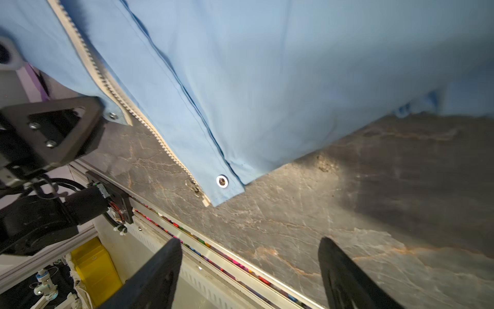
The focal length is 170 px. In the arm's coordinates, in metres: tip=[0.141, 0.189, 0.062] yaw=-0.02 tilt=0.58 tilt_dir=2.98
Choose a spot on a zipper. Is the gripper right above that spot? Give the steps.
Zipper: at (102, 76)
Where the gripper would land: (284, 195)
Gap right in the picture ≈ -0.164 m
Gap up in the picture ≈ 0.080 m
Picture right, in the arm's axes = (cos(yaw), sin(yaw)) = (cos(-0.02), sin(-0.02)) = (1.000, -0.020)
Picture up, in the arm's axes = (-sin(yaw), cos(yaw)) = (0.020, 1.000)
Move = gap right × picture right + gap up × picture up = -0.164 × (1.000, -0.020) + 0.080 × (0.020, 1.000) = (-0.162, 0.083) m
Goal = tip + move = (0.141, 0.189) + (-0.162, 0.083) = (-0.021, 0.272) m
Distance to move = √((-0.162)² + 0.083²) = 0.182 m
Lined up (within 0.02 m)? 0.182 ≥ 0.02, so no
